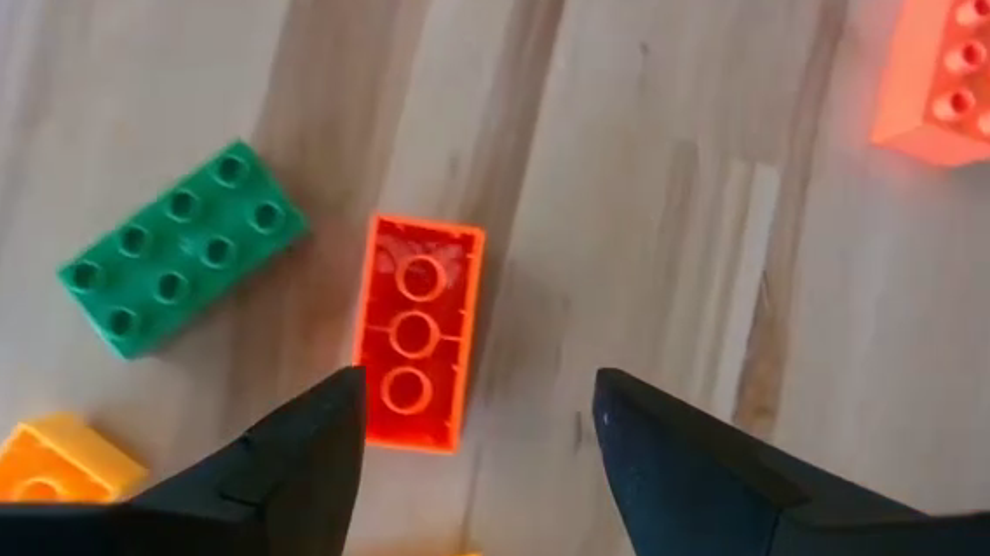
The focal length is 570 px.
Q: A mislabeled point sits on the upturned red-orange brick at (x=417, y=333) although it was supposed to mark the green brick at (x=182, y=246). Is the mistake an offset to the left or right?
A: right
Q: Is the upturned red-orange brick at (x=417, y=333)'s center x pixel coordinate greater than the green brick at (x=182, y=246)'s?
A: yes
